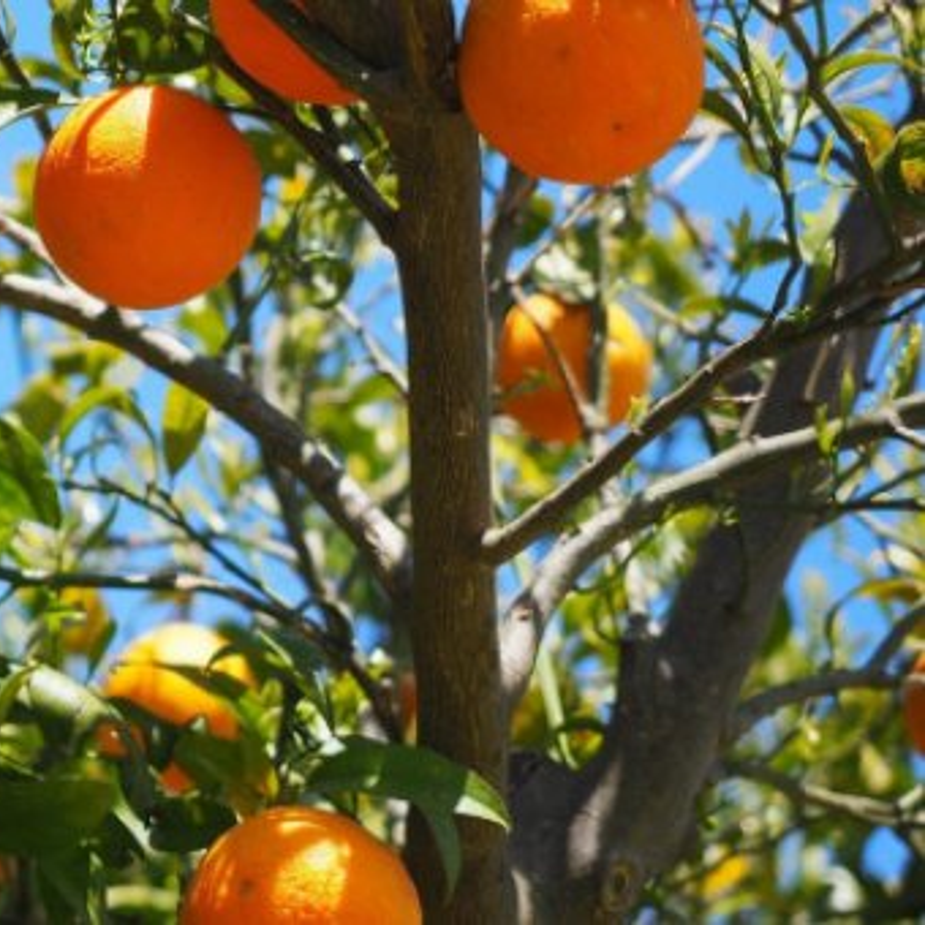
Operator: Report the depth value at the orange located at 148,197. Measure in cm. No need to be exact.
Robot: 111
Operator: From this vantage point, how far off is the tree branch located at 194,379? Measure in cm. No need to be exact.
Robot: 131
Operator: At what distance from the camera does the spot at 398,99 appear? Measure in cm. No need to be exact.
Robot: 105
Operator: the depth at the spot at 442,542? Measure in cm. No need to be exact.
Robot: 117
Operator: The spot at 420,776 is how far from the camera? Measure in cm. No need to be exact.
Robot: 112
